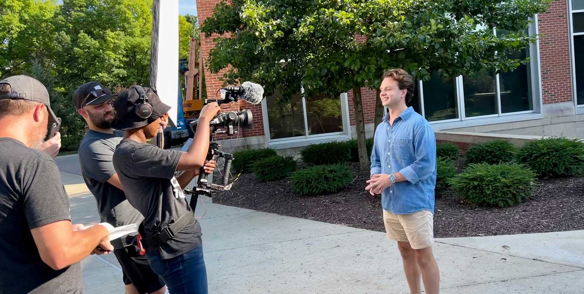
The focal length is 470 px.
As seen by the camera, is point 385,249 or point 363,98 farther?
point 363,98

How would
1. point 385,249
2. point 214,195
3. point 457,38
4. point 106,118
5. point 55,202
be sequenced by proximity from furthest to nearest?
1. point 214,195
2. point 457,38
3. point 385,249
4. point 106,118
5. point 55,202

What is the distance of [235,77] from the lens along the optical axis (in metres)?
7.94

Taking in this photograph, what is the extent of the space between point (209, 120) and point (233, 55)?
5054mm

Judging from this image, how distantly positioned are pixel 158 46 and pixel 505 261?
3813 millimetres

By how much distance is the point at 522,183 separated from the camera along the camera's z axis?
596 centimetres

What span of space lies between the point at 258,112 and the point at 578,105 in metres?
10.0

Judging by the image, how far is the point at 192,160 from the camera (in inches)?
94.2

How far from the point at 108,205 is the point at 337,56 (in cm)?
468

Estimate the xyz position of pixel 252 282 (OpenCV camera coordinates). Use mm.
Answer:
(-372, 1272, 4395)

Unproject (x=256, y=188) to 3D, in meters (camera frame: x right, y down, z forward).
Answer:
(-0.67, 0.79, 8.92)

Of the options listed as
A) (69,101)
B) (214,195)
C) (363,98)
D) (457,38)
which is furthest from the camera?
(69,101)

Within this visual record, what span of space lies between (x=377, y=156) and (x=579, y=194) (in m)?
3.89

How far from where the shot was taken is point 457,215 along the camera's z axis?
5871mm

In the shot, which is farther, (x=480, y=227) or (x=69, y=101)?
(x=69, y=101)

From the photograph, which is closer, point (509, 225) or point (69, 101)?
point (509, 225)

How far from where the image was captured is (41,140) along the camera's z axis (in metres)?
2.04

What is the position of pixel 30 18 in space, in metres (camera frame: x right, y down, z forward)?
(-19.06, -9.36, 34.25)

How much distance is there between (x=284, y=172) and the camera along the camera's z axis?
9.36 m

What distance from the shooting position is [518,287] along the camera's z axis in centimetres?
377

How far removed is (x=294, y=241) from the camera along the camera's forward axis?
555cm

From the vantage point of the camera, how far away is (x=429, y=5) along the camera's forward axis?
686cm

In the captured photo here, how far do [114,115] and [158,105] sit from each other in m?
0.53
